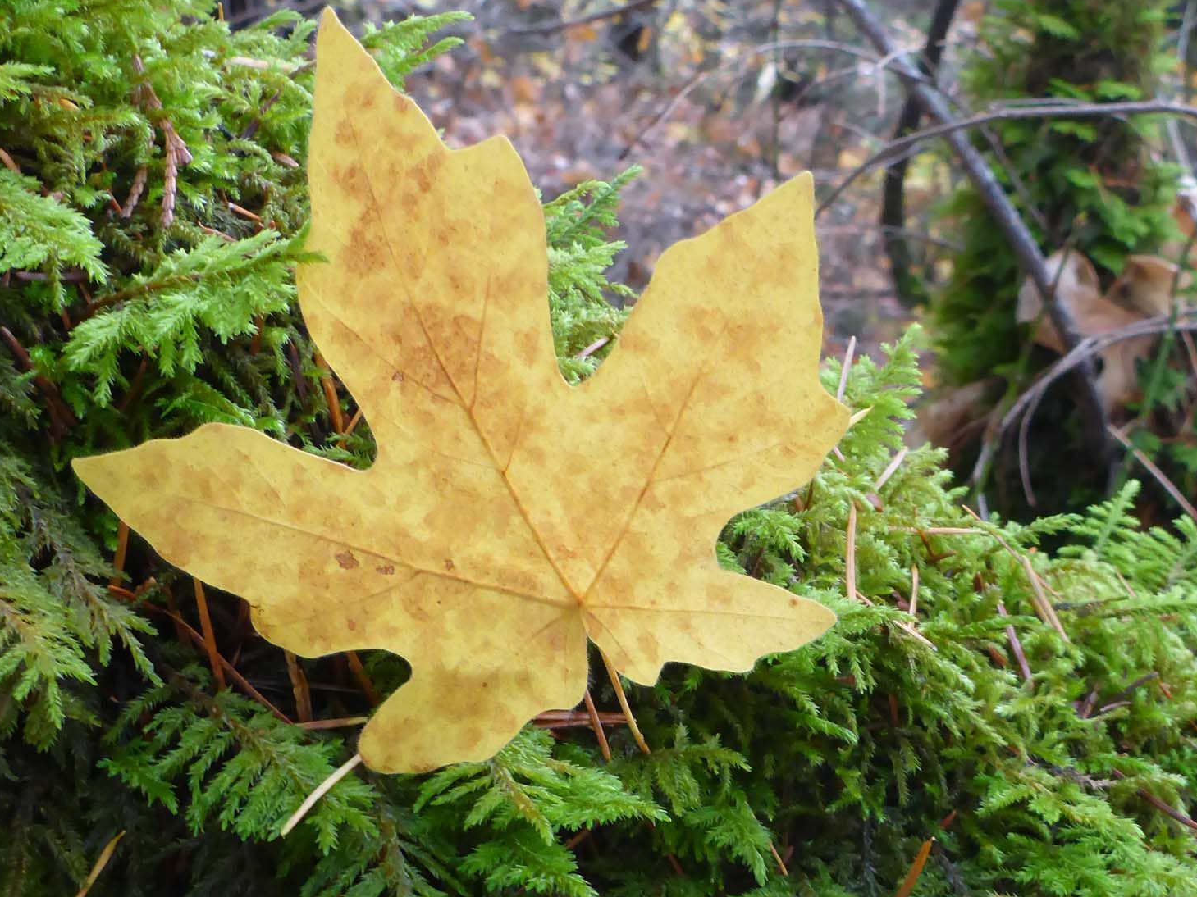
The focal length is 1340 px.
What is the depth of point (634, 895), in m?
0.21
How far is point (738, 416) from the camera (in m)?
0.19
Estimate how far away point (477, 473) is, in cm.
19.8
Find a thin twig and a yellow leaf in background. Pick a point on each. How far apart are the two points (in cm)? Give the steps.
Thin twig: at (1125, 111), depth: about 39.5 cm
Yellow leaf in background: at (503, 442), depth: about 19.7 cm
Gap across the image: about 19.4 cm
Depth gap = 39.5 - 19.7 = 19.8 cm
Distance = sqrt(gap across the image^2 + depth gap^2) = sqrt(19.4^2 + 19.8^2) = 27.7 cm
